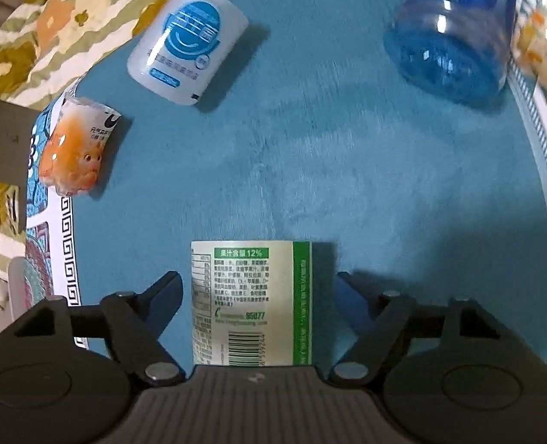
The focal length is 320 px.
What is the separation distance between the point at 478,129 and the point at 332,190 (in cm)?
8.9

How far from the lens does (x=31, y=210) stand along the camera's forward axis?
0.327 m

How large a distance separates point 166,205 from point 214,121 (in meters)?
0.070

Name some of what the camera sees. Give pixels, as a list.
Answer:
- blue transparent cup (458, 23)

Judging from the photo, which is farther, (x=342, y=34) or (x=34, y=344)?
(x=342, y=34)

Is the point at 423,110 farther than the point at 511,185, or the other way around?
the point at 423,110

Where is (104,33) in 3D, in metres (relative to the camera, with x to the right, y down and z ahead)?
(-0.395, -0.444, 0.587)

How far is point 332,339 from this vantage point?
0.559 feet

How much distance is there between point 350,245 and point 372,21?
13.8cm

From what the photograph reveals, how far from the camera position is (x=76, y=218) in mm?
279

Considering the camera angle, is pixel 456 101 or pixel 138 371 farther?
pixel 456 101

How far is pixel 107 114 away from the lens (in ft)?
0.735

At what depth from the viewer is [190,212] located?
0.215m

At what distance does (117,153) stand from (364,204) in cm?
21.0

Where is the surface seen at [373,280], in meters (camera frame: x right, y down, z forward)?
(0.053, 0.032, 0.163)

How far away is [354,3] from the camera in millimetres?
170

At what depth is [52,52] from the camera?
0.692 meters

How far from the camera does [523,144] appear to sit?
129mm
